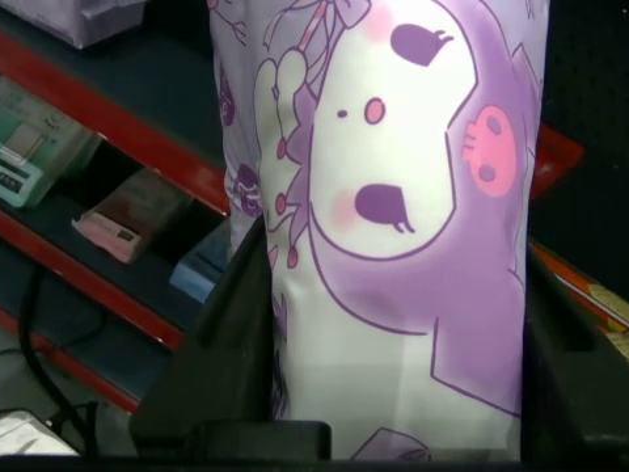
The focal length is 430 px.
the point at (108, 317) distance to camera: 109 cm
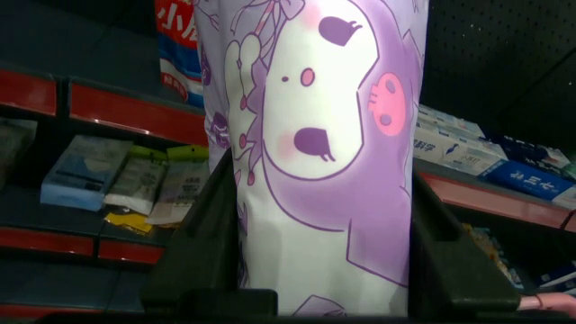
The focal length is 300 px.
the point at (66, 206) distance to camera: 63 cm
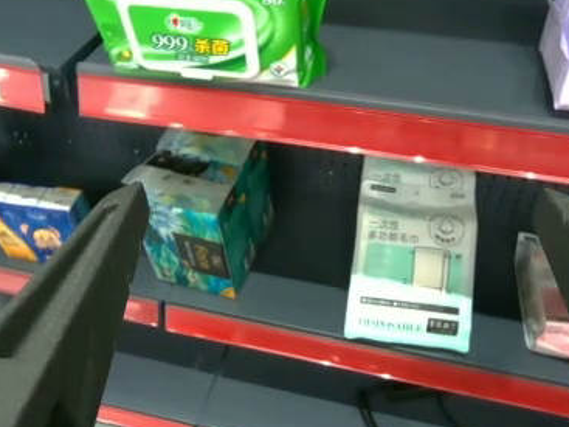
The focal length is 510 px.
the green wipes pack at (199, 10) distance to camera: 40 cm
